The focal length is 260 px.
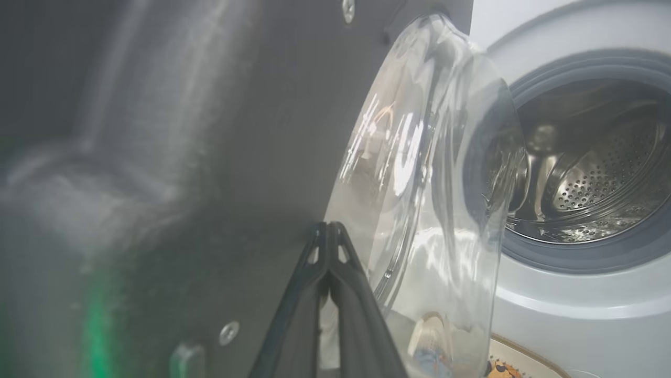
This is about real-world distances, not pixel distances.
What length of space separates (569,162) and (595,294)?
0.696ft

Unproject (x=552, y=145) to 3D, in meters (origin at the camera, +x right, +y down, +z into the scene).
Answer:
(0.328, -0.061, 0.379)

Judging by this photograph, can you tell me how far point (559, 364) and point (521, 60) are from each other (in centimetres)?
51.1

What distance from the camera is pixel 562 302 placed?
1.361 feet

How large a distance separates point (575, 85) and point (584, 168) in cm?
13.4

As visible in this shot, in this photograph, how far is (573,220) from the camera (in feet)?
1.30

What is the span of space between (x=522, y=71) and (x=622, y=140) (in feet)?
0.55

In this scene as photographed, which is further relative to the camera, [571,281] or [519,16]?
[571,281]

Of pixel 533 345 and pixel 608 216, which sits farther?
pixel 533 345

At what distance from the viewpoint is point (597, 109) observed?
32.8 cm

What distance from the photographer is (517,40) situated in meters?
0.32

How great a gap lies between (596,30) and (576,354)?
1.641ft

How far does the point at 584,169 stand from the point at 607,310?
222 mm

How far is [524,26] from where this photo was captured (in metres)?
0.31

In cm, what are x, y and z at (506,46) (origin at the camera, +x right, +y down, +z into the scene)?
(22.6, -18.2, 32.9)

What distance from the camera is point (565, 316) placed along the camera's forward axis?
16.30 inches

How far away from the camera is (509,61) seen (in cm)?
33.6

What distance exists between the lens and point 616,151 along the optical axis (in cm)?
34.2

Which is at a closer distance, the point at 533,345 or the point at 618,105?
the point at 618,105

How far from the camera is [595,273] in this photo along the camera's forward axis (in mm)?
383

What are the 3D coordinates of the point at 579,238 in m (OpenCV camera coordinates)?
(0.383, 0.081, 0.392)
